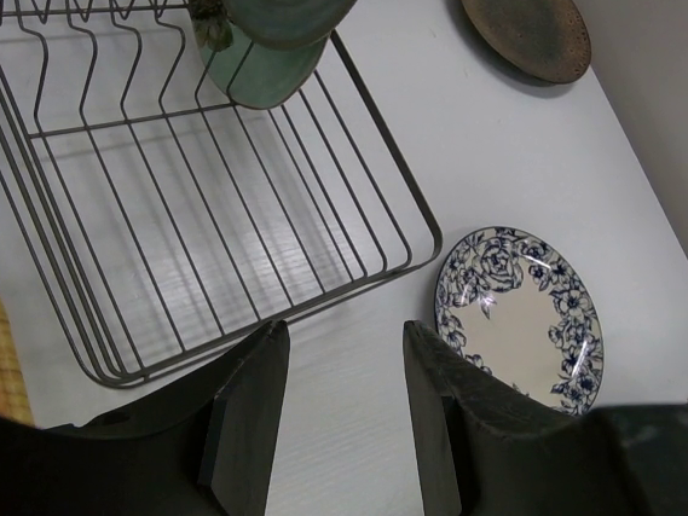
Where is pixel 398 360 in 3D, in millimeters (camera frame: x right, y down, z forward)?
(49, 93, 425)

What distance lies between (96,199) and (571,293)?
18.72 inches

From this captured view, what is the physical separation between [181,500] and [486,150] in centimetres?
56.4

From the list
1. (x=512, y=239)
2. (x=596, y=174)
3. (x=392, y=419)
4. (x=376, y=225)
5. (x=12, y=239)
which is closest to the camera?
(x=12, y=239)

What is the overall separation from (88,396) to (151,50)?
0.306 metres

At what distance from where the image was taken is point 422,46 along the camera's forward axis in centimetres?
59.0

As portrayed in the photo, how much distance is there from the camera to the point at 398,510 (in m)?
0.376

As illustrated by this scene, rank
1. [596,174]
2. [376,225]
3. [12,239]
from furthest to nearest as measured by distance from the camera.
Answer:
[596,174]
[376,225]
[12,239]

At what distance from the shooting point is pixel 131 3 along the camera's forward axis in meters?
0.444

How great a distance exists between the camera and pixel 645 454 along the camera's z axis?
30 mm

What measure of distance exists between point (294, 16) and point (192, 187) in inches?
6.51

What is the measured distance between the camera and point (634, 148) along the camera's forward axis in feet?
2.361

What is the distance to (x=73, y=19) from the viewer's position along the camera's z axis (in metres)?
0.424

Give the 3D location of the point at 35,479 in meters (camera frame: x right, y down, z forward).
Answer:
(-0.027, 0.019, 0.041)

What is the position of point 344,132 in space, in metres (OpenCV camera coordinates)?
(0.000, -0.129, 0.492)

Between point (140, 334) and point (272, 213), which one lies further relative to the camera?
point (272, 213)

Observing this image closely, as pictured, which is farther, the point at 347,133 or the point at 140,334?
the point at 347,133

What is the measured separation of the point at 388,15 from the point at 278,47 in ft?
1.002

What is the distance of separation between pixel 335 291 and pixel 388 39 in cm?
33.2

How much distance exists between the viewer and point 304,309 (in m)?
0.406

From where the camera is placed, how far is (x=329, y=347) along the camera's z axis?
1.328ft

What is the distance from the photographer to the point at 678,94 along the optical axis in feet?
2.203

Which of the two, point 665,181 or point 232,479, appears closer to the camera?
point 232,479
